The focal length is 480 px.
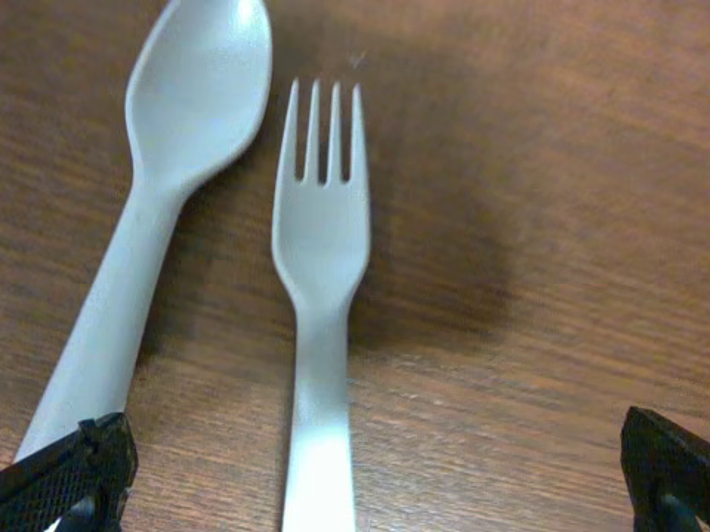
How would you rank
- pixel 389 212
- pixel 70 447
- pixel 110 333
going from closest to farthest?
pixel 70 447
pixel 110 333
pixel 389 212

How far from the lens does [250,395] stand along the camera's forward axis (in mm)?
127

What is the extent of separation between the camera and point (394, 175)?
137 millimetres

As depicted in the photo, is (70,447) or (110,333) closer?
(70,447)

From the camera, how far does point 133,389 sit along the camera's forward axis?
0.123 metres

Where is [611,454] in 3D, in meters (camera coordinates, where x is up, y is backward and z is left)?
(-0.055, -0.138, -0.075)

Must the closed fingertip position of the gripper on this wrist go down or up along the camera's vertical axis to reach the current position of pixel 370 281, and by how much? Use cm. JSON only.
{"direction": "up", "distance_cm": 3.0}

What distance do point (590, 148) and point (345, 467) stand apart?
118 mm

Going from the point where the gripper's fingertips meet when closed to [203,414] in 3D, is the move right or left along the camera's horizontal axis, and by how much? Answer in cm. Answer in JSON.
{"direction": "left", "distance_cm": 4.1}

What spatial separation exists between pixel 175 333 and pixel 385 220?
0.064m

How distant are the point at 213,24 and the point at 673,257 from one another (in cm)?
15.1

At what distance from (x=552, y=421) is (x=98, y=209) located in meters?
0.138

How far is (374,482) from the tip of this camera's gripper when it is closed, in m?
0.042

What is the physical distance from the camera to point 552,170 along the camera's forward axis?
0.472 ft

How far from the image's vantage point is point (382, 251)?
0.441 ft

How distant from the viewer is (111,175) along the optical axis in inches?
5.00

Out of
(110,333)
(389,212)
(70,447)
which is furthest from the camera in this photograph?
(389,212)

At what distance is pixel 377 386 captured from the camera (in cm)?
13.1

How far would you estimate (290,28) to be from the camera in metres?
0.137

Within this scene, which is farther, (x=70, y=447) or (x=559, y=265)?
(x=559, y=265)

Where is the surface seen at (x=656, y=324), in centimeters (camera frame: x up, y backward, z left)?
(-1.8, -14.4, -9.2)

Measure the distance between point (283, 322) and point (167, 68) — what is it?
0.072 meters

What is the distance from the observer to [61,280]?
12.3cm

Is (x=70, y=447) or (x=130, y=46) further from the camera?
(x=130, y=46)

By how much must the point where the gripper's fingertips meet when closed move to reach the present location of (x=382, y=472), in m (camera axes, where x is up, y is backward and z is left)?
(-0.021, -0.034, -0.006)

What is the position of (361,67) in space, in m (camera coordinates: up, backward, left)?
(0.058, -0.139, -0.002)

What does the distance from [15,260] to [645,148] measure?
7.22 inches
